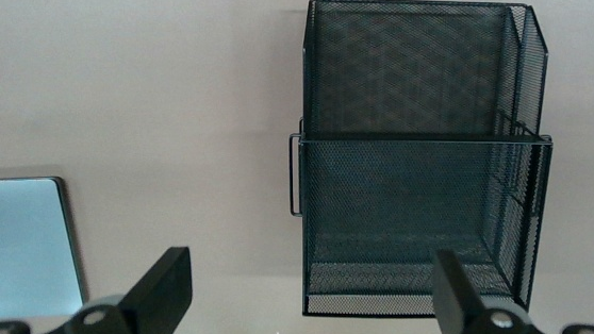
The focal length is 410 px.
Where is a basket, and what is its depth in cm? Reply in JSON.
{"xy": [415, 162], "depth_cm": 55.8}
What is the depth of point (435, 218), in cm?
57.7
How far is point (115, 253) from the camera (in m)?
0.588
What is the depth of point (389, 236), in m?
0.583
